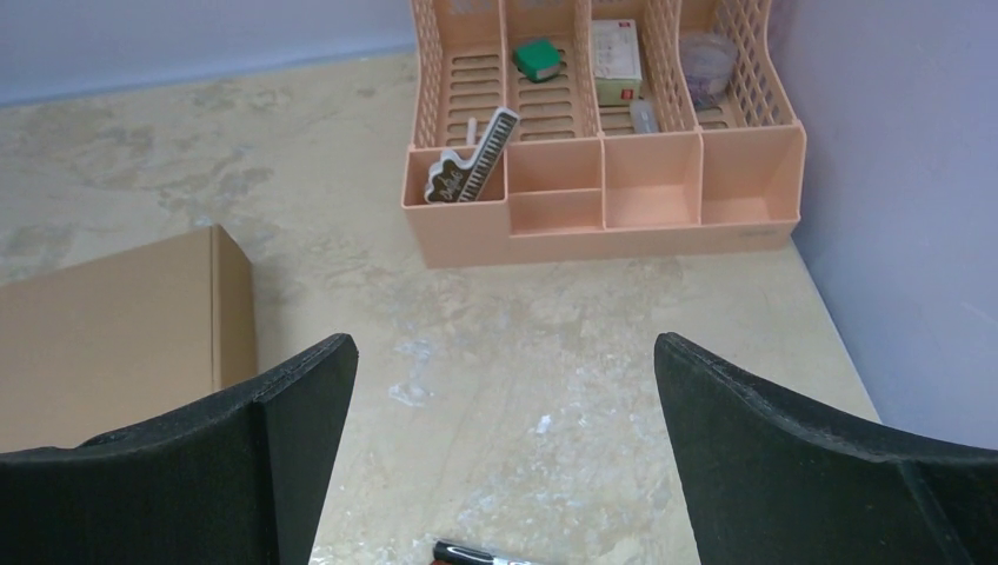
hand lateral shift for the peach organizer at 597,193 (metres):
right by 0.076
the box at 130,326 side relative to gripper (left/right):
left
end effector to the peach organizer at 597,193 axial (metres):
0.249
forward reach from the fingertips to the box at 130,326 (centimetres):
14.4
